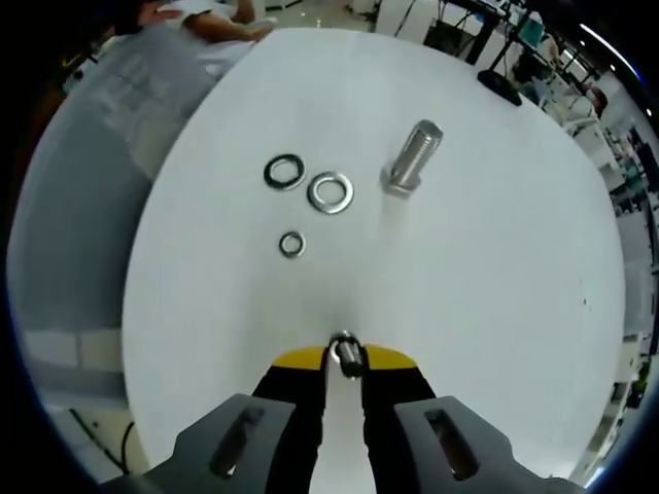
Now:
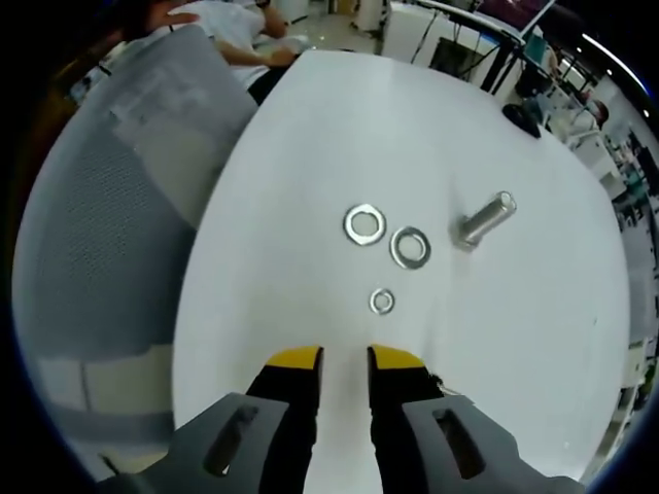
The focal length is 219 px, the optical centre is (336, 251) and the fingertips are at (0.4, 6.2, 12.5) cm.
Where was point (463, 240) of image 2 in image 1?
[396, 184]
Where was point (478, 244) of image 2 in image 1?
[414, 189]
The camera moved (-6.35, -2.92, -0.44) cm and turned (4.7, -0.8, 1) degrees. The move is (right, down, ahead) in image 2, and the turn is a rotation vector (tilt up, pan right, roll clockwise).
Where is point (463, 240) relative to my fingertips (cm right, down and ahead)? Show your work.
Match in image 1: (396, 184)
Lens distortion: too large to triangulate
Estimated depth ≈ 16.5 cm
Right of the camera ≈ 10.9 cm
Down from the camera ≈ -1.0 cm
Offset = (right, down, depth) - fingertips = (10.9, -1.0, 16.5) - (0.4, 6.2, 12.5) = (10.5, -7.2, 4.0) cm
Between the fingers? no
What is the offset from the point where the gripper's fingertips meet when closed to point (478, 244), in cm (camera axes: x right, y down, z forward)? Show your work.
Match in image 1: (414, 189)
Lens distortion: too large to triangulate
Estimated depth ≈ 16.4 cm
Right of the camera ≈ 12.5 cm
Down from the camera ≈ -0.7 cm
Offset = (right, down, depth) - fingertips = (12.5, -0.7, 16.4) - (0.4, 6.2, 12.5) = (12.1, -6.9, 3.9) cm
Between the fingers? no
